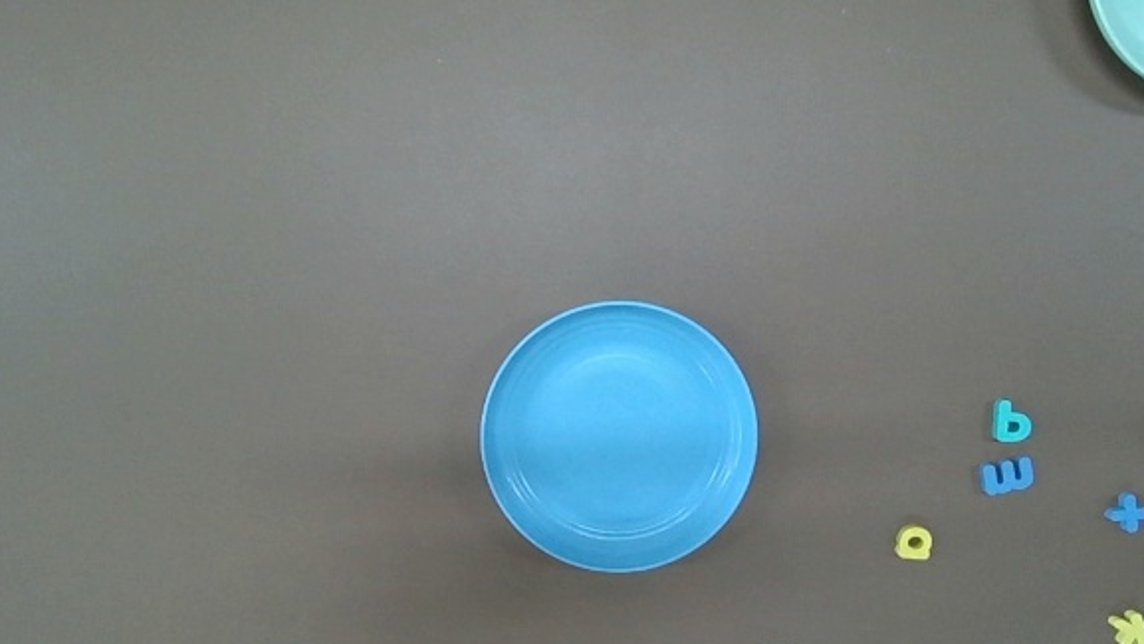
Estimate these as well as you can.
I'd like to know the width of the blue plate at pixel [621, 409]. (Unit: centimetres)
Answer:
That'd be about 19.5 cm.
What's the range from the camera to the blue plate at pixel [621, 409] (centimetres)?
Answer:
56.5 cm or so.
